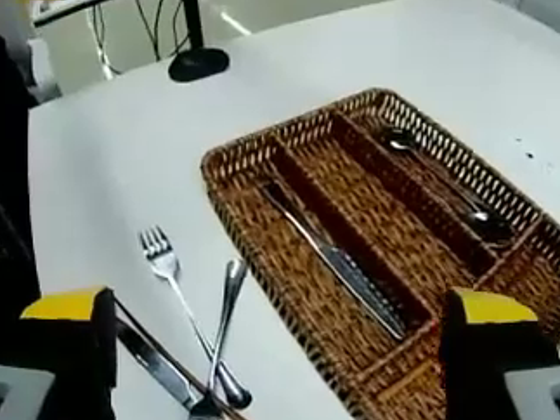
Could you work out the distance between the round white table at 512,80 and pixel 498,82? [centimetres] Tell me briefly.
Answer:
Straight line: 3.8 cm.
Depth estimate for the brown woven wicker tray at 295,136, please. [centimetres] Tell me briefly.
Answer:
40.4 cm.
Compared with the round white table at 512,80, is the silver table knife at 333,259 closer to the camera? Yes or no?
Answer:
yes
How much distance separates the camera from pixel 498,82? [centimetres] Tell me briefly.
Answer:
52.5 cm, roughly.
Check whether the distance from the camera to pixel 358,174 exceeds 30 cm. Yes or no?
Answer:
yes
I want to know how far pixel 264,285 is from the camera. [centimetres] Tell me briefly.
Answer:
About 31.8 cm.
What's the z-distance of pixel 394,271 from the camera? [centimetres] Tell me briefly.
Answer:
I'd estimate 28.3 cm.
